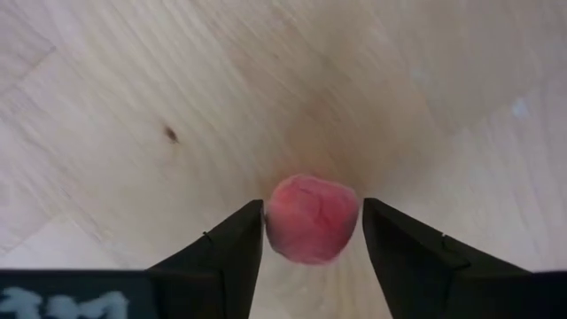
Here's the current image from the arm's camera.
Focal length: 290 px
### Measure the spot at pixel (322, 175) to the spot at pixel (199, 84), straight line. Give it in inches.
2.2in

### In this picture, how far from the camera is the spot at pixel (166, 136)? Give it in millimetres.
108mm

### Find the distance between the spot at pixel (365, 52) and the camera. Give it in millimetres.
98mm

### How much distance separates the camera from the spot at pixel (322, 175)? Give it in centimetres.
11.4cm

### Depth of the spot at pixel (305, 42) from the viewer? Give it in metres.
0.096m

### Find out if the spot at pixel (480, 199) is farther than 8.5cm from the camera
yes

